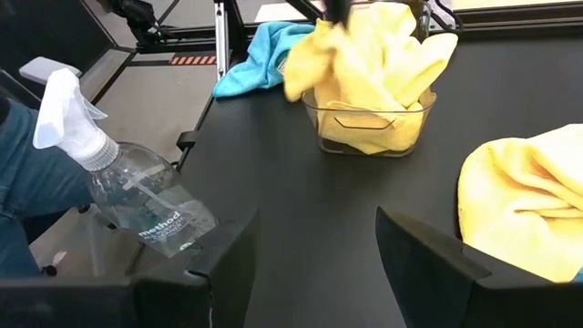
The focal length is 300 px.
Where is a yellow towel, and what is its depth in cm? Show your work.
Pixel: (369, 68)
Endpoints: (297, 44), (421, 94)
Span in the image = √((421 - 297)² + (94 - 44)²) = 134 px
Actual span ≈ 17.3 cm
Depth = focal length · actual span / span in the image = 300 · 17.3 / 134 = 38.7 cm
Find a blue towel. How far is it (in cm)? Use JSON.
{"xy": [253, 74], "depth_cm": 56.3}
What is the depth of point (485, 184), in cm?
36.4
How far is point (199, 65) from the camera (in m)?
2.109
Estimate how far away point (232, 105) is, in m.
0.568
